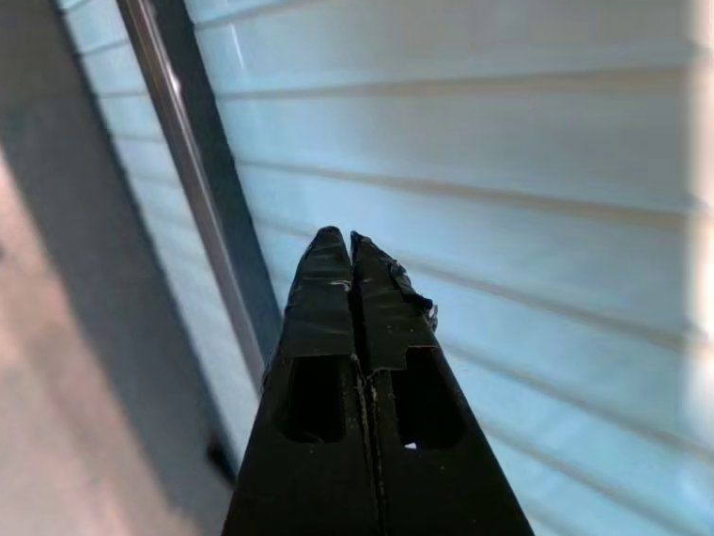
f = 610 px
(1) Can you estimate how far the spot at (193, 493) is from the spot at (142, 274)? Use cm. Round it. Digits only.
Solution: 21
(2) Please tell me the depth of the spot at (102, 365) as seen from the camera. Use cm. Round it. Digits only.
Solution: 45
(3) The spot at (142, 274) — depth? Use cm. Round it. Digits only.
Solution: 46
(4) Please report the distance between the lens and the spot at (5, 464). Use cm. Round it. Digits only.
Solution: 42
(5) Which would the camera see as farther away: the spot at (193, 493) or the spot at (65, 39)?
Solution: spot at (193, 493)
